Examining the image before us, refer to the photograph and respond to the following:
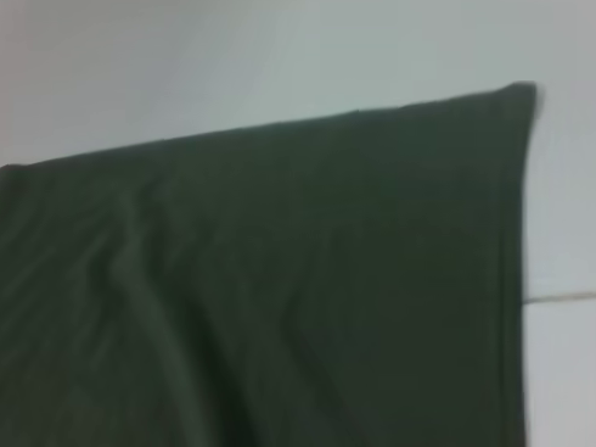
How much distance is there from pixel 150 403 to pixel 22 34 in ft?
1.799

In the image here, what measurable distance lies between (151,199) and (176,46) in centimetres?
20.7

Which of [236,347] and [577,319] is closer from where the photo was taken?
[577,319]

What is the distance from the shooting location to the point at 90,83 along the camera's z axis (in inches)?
26.04

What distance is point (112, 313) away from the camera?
0.437 m

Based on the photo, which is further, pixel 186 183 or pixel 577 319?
pixel 186 183

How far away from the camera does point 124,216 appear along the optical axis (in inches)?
19.53

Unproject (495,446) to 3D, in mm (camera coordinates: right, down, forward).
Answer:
(81, 91, 302)

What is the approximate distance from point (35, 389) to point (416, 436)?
221mm

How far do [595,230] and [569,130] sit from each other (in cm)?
7.7

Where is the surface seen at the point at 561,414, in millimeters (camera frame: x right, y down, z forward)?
(108, 79, 301)

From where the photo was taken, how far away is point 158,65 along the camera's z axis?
2.102ft

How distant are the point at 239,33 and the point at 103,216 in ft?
0.714

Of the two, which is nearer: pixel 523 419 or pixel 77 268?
pixel 523 419

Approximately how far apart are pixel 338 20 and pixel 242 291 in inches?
10.80

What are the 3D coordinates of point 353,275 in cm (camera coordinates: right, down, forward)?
(2.9, 2.8, 39.1)

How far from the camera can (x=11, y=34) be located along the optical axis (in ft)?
2.644

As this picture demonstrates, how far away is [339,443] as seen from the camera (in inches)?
12.87

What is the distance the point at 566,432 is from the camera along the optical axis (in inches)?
11.64

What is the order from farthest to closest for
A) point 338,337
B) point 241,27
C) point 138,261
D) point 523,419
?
1. point 241,27
2. point 138,261
3. point 338,337
4. point 523,419

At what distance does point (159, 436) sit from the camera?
367 millimetres

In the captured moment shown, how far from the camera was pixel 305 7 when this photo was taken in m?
0.623

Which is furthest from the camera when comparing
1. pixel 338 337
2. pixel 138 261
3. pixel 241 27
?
pixel 241 27
